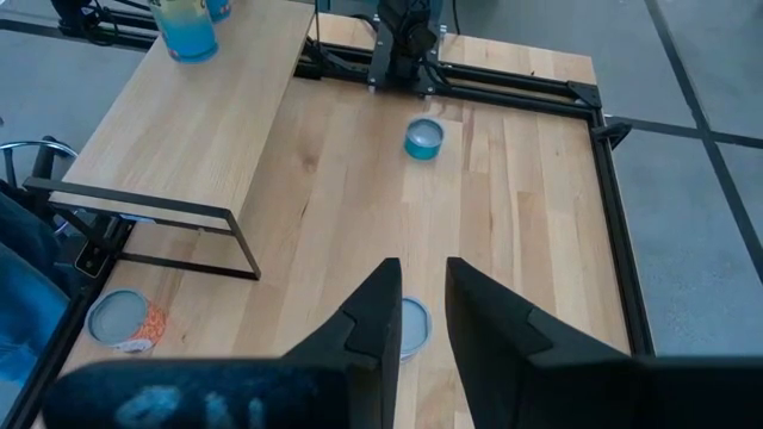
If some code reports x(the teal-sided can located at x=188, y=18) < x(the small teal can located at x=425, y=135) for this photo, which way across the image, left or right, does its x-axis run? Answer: right
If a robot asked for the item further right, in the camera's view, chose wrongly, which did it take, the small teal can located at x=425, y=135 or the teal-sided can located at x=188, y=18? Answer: the teal-sided can
